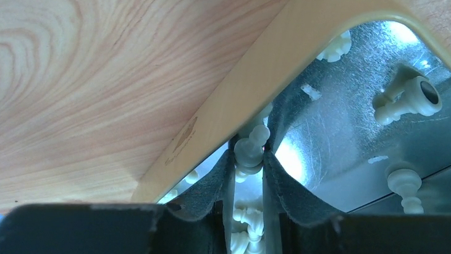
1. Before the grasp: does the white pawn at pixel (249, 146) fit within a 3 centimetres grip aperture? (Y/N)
Y
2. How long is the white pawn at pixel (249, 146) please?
close to 2.1 centimetres
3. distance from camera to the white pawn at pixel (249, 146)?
Roughly 13.3 centimetres from the viewpoint.
